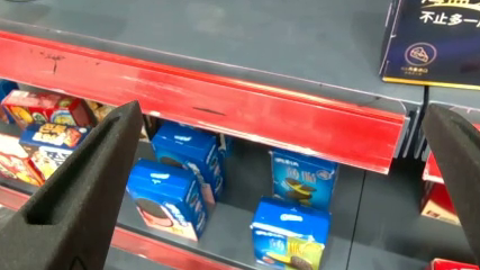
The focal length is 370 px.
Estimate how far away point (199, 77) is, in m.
0.25
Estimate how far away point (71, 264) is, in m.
0.07
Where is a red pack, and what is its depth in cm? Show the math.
Pixel: (34, 108)
Endpoints: (6, 109), (85, 109)
Span in the image = 85 − 6 = 79 px
True span ≈ 13.5 cm
Depth = focal length × true span / span in the image = 370 × 13.5 / 79 = 63.2 cm
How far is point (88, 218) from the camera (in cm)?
8.1
